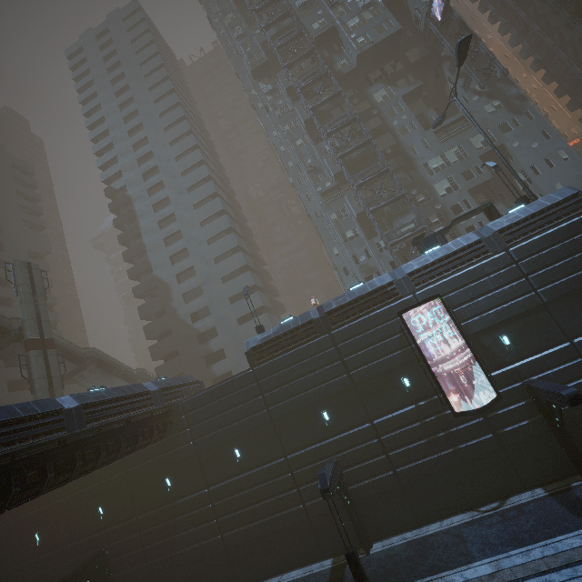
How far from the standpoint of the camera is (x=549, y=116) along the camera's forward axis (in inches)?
2170

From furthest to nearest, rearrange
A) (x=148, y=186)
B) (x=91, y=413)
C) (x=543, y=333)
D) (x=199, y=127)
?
(x=199, y=127), (x=148, y=186), (x=543, y=333), (x=91, y=413)

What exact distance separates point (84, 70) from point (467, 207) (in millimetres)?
68072

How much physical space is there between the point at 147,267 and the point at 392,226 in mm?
33315

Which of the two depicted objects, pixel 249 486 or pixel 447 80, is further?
pixel 447 80

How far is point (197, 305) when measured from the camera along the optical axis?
38.5 metres

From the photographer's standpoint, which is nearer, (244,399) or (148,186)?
(244,399)

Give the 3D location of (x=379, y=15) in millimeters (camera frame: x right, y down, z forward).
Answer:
(10969, -34144, 36000)

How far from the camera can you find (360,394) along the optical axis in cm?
1852

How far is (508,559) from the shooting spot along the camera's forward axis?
39.9ft

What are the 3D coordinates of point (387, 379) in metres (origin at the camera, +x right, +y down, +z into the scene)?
(6.08, 5.57, 18.27)

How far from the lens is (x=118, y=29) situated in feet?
172

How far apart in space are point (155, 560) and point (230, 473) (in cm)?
779

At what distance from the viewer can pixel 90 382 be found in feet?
113

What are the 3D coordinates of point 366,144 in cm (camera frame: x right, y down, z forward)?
(888, -1718, 3403)

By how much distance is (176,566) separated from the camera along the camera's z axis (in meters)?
19.3

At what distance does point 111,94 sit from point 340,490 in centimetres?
6533

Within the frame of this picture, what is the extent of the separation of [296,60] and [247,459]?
4610 cm

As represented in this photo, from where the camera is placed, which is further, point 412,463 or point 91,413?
point 412,463

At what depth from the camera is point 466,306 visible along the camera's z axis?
17703 millimetres

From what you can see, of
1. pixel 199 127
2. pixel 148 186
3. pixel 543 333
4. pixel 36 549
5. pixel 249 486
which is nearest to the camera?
pixel 543 333

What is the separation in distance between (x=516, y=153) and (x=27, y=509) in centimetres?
5652

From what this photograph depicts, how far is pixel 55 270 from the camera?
2763 inches
